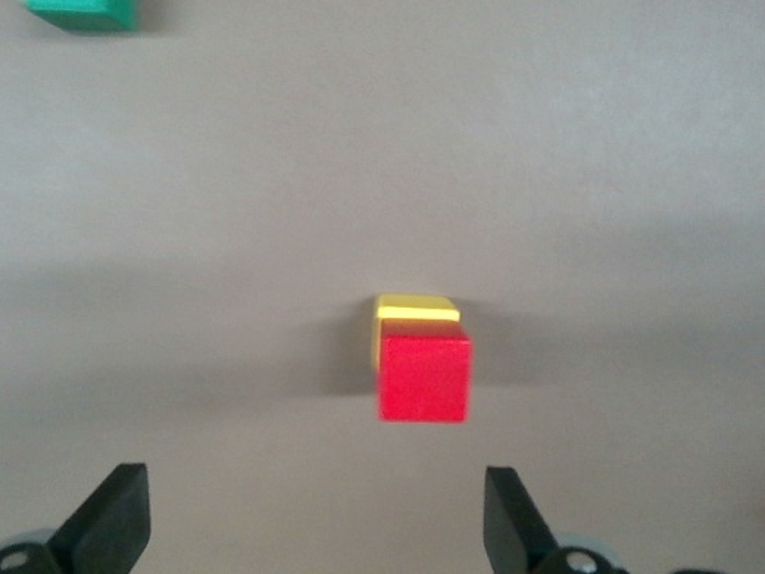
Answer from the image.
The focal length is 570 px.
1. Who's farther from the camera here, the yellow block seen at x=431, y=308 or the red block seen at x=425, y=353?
yellow block
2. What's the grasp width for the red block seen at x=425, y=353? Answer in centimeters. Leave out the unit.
5.0
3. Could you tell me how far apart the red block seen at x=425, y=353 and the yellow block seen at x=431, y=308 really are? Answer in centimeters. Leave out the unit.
5.8
